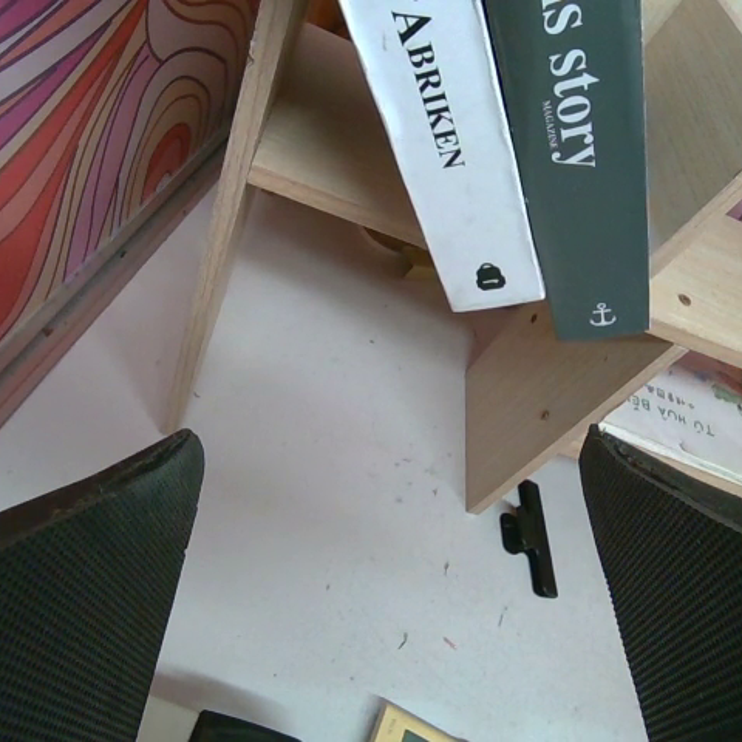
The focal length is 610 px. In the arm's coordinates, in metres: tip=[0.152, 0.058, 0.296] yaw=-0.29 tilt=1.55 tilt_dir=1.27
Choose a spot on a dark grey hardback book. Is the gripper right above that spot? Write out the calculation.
Dark grey hardback book: at (568, 54)
Going straight down, the gripper lands at: (200, 681)
Gap right in the image ≈ 0.026 m
Gap up in the image ≈ 0.094 m
Image right, in the arm's axes = (cos(yaw), sin(yaw)) = (cos(-0.29), sin(-0.29)) = (0.958, -0.286)
Image up, in the arm's axes = (-sin(yaw), cos(yaw)) = (0.286, 0.958)
Move = gap right · image right + gap up · image up = 0.026 · (0.958, -0.286) + 0.094 · (0.286, 0.958) = (0.052, 0.083) m
Goal = tip + move = (0.152, 0.058) + (0.052, 0.083) = (0.204, 0.141) m
Distance to move = √(0.052² + 0.083²) = 0.098 m
Lined up (within 0.02 m)? 0.098 ≥ 0.02, so no
